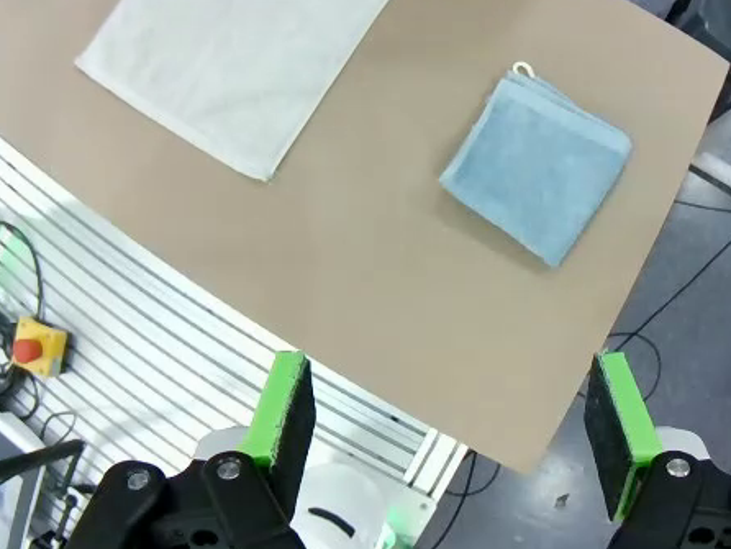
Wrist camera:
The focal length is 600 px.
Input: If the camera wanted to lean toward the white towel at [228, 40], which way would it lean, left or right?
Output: left
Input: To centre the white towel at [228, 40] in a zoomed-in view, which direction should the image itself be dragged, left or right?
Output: right
